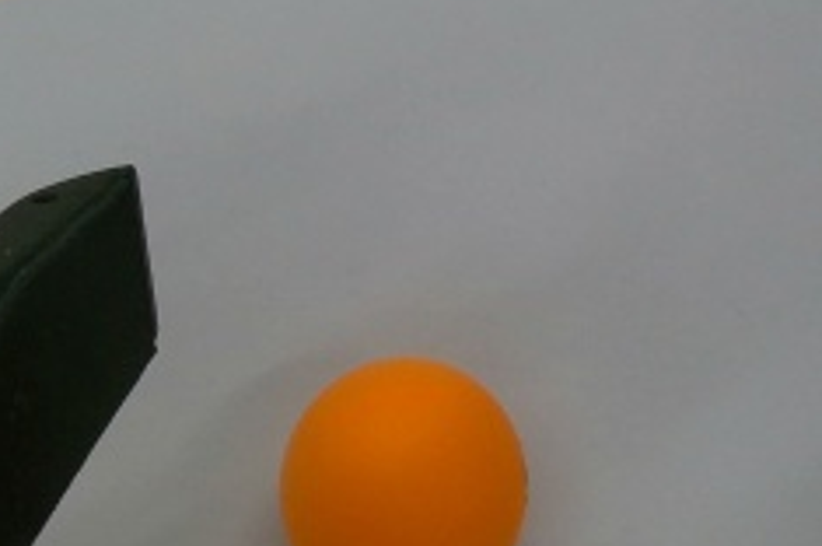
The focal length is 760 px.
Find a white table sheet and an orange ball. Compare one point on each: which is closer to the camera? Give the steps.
White table sheet: at (610, 61), depth ≈ 22.2 cm
Orange ball: at (404, 498), depth ≈ 11.3 cm
Comparison: 11.3 < 22.2
Closer: orange ball
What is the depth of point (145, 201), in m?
0.181
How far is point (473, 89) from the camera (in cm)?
21.1
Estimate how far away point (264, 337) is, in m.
0.162
